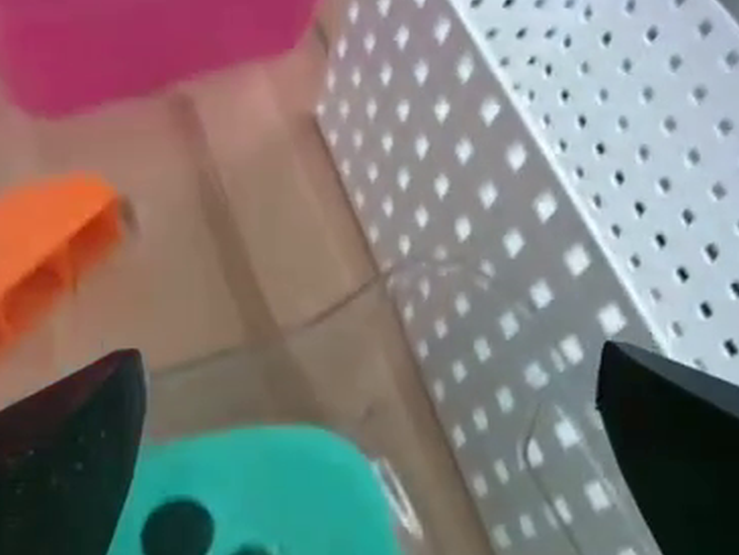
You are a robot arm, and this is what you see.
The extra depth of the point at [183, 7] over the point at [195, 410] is 4.0 centimeters.
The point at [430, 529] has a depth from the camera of 25.9 centimeters.
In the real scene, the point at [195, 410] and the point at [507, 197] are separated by 14.1 centimeters, point to point.
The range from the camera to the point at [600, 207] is 36.8 centimeters.
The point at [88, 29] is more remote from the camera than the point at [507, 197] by 4.4 centimeters.
